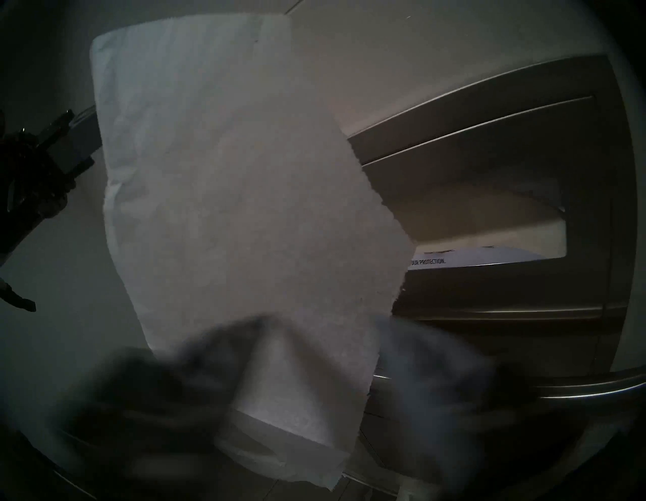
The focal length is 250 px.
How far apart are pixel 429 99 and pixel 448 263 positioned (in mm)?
140

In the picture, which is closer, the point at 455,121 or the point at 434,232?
the point at 455,121

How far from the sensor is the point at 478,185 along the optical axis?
190mm

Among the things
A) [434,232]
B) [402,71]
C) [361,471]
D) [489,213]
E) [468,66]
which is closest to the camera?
[468,66]

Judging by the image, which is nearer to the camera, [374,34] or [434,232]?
[374,34]

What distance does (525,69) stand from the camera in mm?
114

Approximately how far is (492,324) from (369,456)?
23.63 inches

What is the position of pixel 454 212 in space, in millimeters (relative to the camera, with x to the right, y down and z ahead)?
(121, -32, 211)

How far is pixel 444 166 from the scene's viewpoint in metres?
0.17

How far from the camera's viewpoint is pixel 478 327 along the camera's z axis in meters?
0.25

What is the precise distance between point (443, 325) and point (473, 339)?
35mm

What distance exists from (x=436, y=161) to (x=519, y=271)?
0.12 m

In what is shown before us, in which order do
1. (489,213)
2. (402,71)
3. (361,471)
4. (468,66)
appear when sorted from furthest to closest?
(361,471) → (489,213) → (402,71) → (468,66)

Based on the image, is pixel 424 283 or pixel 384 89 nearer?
pixel 384 89

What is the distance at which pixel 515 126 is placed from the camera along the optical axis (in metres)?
0.14

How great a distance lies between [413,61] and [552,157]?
0.11m

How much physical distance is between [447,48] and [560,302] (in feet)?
0.73

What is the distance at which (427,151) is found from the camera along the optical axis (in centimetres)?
17.5

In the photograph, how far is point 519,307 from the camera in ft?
0.68

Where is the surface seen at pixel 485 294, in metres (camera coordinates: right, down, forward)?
(0.157, 0.043, 0.216)

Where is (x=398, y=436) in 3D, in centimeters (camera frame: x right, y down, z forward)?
(15.4, 36.2, 42.5)

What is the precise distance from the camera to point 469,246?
21.3cm

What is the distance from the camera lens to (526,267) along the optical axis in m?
0.18
